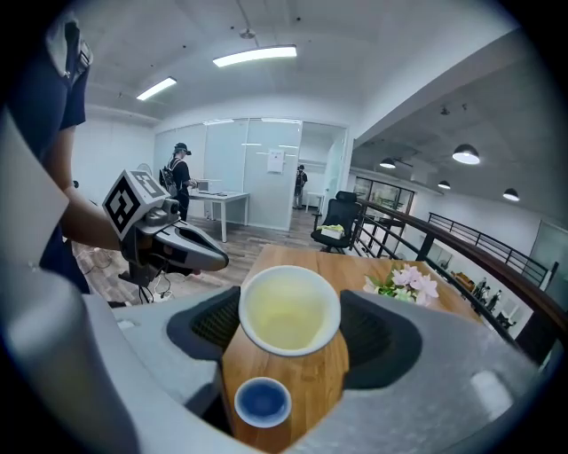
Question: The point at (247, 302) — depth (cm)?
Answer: 8.6

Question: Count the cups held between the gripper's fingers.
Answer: Just one

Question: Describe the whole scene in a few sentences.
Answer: A gripper holds a white cup of pale yellow liquid above a wooden table, with a smaller cup with a blue inside below it and pink and white flowers nearby. Behind the table is a bright room with glass partitions, a white desk, a black office chair and people standing. On the right, a railing overlooks a lower area with hanging lamps.

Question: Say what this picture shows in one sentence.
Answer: A gripper is holding a white cup of pale yellow liquid over a wooden table in an office-like space.

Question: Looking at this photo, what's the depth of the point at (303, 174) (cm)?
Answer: 421.5

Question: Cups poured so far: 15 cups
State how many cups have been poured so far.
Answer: So far, 15 cups have been poured.

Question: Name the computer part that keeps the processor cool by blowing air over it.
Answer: The cooling fan

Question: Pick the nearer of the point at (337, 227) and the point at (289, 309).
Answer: point at (289, 309)

